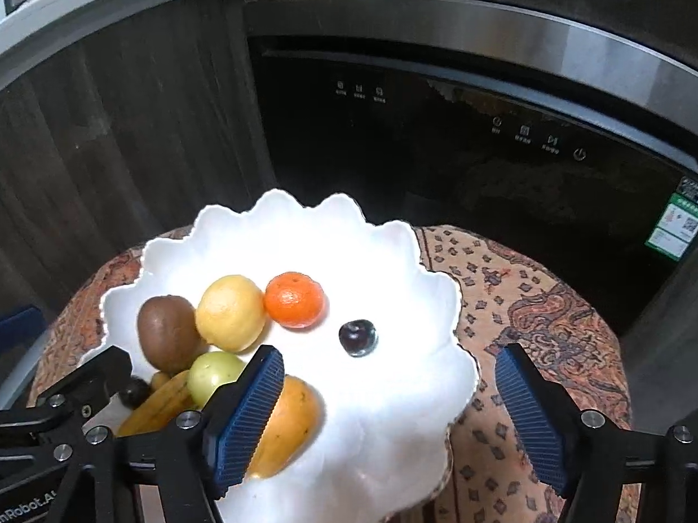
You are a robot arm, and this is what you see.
- How far does the dark plum at (359, 338) lie from the point of view of this shot? Report lengths in mm.
= 246
- distance the patterned cloth at (525, 318) and the white scalloped plate at (429, 284)
Report lengths in mm.
= 105
- How wide is the dark plum at (359, 338), for grasping purposes? Report lengths in mm.
= 27
- How distant is the dark plum at (359, 338) from the mango at (286, 425)? Report lengths in mm.
= 84
